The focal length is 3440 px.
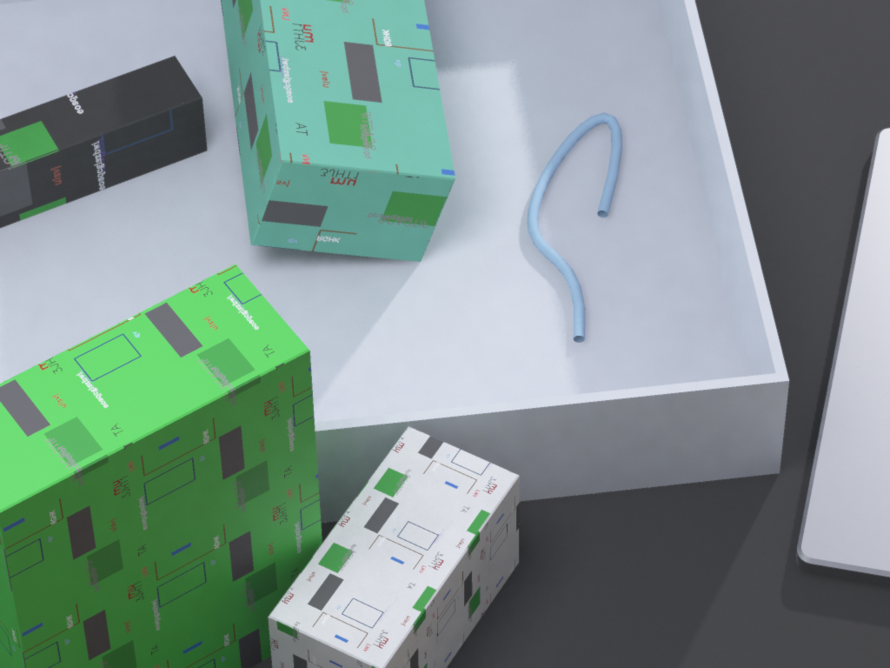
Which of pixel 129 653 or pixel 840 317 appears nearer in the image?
pixel 129 653

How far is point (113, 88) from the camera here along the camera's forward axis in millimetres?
1883

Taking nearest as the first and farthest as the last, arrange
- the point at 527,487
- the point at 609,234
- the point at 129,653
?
the point at 129,653
the point at 527,487
the point at 609,234

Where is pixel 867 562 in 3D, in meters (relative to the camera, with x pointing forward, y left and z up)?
(1.715, -0.211, -0.114)

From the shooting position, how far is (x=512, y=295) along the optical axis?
1.842 meters

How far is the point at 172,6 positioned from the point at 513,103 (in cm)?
21.1

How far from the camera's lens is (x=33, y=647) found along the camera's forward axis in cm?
157.0

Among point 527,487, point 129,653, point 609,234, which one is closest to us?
point 129,653

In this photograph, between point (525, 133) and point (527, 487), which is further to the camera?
point (525, 133)

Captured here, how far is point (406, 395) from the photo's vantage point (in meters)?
1.798

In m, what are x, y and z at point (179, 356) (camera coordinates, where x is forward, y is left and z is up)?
(1.542, 0.119, -0.010)

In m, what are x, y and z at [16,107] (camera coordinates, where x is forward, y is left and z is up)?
(1.935, 0.241, 0.127)

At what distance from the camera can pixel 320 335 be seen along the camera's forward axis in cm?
182.5

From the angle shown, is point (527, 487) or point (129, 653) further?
point (527, 487)

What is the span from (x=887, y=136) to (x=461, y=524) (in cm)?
39.6

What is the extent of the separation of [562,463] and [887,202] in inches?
10.36

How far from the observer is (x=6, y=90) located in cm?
194.3

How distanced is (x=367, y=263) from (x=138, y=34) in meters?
0.221

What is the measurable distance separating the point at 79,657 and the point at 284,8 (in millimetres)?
426

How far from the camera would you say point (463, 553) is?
5.400 feet

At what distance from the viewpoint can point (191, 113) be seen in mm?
1883

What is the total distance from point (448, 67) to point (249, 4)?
133 mm

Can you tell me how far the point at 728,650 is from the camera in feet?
5.566
